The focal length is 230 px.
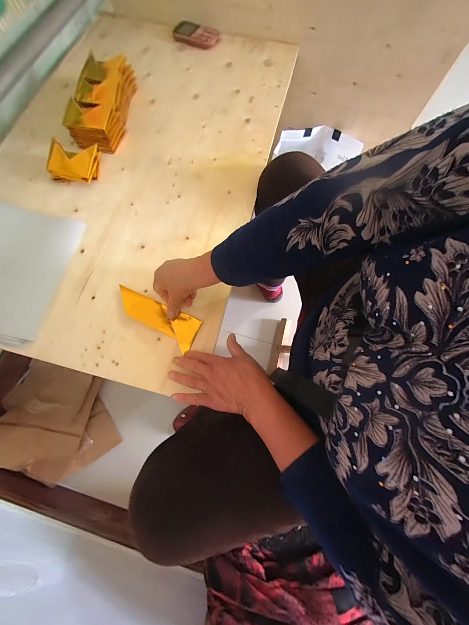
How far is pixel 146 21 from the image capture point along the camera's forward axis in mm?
751

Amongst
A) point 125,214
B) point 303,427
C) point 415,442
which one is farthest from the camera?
point 125,214

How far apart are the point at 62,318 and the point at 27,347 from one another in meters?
0.08

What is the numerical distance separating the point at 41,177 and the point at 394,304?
0.74 m

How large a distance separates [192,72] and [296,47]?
0.34 m

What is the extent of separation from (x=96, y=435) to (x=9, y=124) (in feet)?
2.98

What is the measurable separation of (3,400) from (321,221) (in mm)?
1078

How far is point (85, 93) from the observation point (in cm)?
54.6

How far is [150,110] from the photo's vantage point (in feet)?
1.88

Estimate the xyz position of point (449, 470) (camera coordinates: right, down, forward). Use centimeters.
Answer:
(13.0, 9.5, 13.8)

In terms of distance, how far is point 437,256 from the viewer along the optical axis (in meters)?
0.16

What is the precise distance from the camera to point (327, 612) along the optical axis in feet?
1.23

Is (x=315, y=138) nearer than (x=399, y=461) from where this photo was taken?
No

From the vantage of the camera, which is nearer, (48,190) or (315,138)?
(48,190)

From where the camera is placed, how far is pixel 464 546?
0.13m

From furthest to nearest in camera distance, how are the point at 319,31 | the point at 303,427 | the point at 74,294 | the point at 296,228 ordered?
the point at 319,31 > the point at 74,294 > the point at 303,427 > the point at 296,228

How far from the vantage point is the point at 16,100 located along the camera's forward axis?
597mm

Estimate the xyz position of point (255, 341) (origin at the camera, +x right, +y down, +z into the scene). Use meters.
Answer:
(0.078, 0.104, 0.828)

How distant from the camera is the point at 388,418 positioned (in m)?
0.18

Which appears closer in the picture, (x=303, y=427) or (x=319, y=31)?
(x=303, y=427)

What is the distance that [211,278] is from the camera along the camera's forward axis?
0.33 m

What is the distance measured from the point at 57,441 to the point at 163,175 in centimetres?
84.5

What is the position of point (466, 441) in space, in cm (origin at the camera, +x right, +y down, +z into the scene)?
(13.8, 7.7, 13.6)
